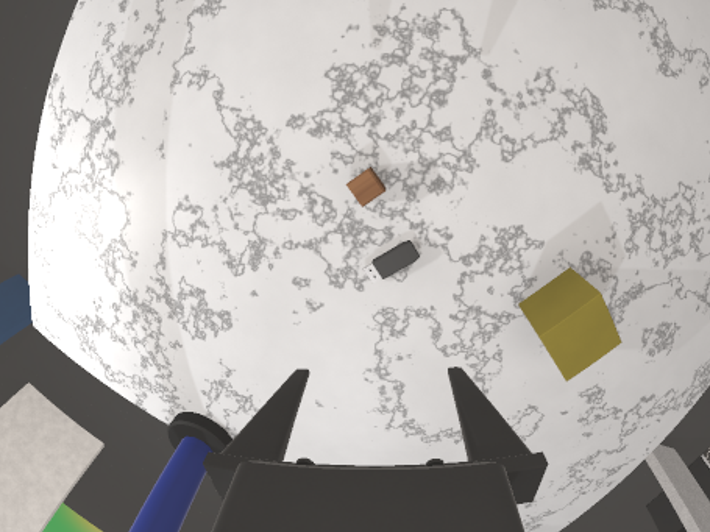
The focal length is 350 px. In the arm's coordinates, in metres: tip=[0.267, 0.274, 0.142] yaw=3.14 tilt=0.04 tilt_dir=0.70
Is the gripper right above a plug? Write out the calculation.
Plug: at (392, 261)
Going straight down, the gripper lands at: (388, 268)
Error right in the image ≈ 0.003 m
Error up in the image ≈ 0.006 m
Image right, in the arm's axes = (cos(yaw), sin(yaw)) = (cos(3.14), sin(3.14)) = (-1.000, 0.002)
Image up, in the arm's axes = (-sin(yaw), cos(yaw)) = (-0.002, -1.000)
Move = error right · image right + error up · image up = 0.003 · (-1.000, 0.002) + 0.006 · (-0.002, -1.000) = (-0.003, -0.006) m
New position = tip + move = (0.267, 0.274) + (-0.003, -0.006) = (0.264, 0.268) m
Distance to move = √((-0.003)² + (-0.006)²) = 0.007 m
Lined up (within 0.02 m)? 0.007 < 0.02, so yes
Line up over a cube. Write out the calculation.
Cube: at (365, 186)
Going straight down, the gripper lands at: (388, 268)
Error right in the image ≈ -0.013 m
Error up in the image ≈ 0.065 m
Image right, in the arm's axes = (cos(yaw), sin(yaw)) = (cos(3.14), sin(3.14)) = (-1.000, 0.002)
Image up, in the arm's axes = (-sin(yaw), cos(yaw)) = (-0.002, -1.000)
Move = error right · image right + error up · image up = -0.013 · (-1.000, 0.002) + 0.065 · (-0.002, -1.000) = (0.013, -0.065) m
New position = tip + move = (0.267, 0.274) + (0.013, -0.065) = (0.280, 0.209) m
Distance to move = √(0.013² + (-0.065)²) = 0.066 m
Already lined up (within 0.02 m)? 0.066 ≥ 0.02, so no
